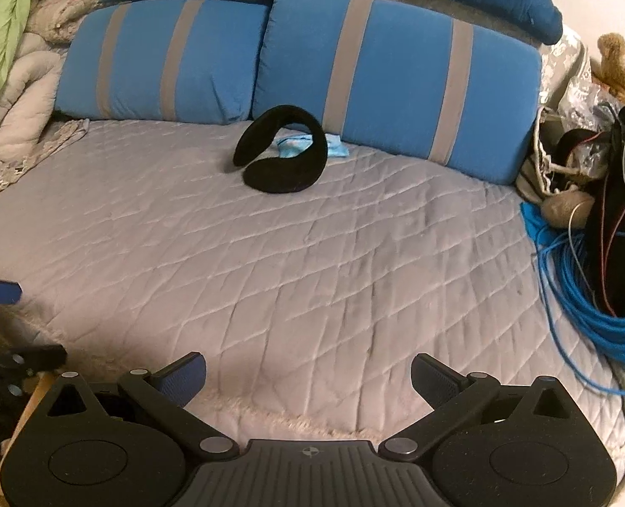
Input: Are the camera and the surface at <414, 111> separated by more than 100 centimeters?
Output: no
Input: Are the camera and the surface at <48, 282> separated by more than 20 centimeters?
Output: yes
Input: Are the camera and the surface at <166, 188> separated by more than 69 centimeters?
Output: no
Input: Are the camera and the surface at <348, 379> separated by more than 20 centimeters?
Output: yes
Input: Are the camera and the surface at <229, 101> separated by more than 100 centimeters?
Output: no
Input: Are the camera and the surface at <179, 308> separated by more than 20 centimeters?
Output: yes
